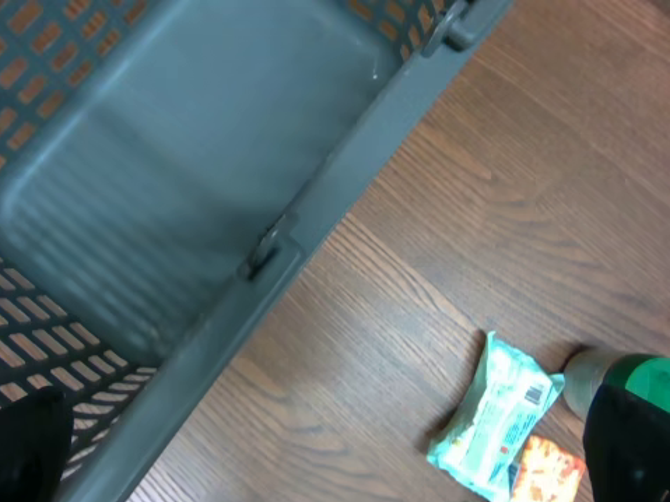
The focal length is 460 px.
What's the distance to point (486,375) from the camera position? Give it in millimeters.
About 394 millimeters.
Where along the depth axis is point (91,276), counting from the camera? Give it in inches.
About 14.9 inches.
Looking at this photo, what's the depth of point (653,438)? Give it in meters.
About 0.077 meters.
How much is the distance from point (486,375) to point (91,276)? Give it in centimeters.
About 34.8 centimeters.
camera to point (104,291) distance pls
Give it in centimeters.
About 37.8 centimeters.
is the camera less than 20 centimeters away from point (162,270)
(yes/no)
No.
